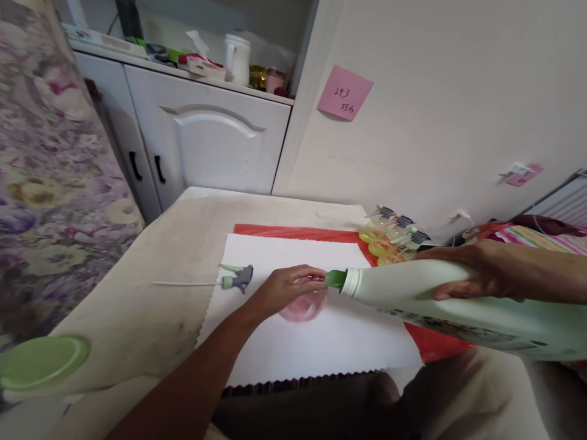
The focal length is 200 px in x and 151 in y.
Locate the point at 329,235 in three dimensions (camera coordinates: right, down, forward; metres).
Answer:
(0.122, 0.067, 0.658)

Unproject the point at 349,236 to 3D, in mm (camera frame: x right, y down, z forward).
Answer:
(194, 76, 674)

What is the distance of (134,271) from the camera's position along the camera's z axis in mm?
420

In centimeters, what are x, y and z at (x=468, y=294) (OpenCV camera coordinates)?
(17.0, 9.7, 18.2)

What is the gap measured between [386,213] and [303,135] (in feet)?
1.45

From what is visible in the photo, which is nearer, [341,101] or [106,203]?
[106,203]

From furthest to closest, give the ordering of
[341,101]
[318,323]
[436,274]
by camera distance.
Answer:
[341,101]
[318,323]
[436,274]

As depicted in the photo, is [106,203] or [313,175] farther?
[313,175]

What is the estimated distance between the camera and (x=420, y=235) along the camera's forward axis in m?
0.45

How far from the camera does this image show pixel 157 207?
34.13 inches

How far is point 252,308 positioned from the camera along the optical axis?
10.78 inches

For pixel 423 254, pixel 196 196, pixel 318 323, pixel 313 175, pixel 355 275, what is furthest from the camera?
pixel 313 175

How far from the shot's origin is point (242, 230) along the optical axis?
0.57 meters

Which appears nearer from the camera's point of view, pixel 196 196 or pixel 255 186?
pixel 196 196

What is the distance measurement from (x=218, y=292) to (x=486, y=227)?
1.55 metres

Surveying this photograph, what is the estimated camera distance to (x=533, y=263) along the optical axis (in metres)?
0.15

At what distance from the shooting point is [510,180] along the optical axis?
3.100ft

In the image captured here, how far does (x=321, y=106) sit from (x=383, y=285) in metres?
0.67

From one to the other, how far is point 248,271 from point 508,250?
41.8 cm

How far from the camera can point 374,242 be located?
62.9cm

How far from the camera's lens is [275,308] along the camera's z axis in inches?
11.10

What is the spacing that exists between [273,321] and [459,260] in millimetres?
322

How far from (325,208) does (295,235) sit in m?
0.27
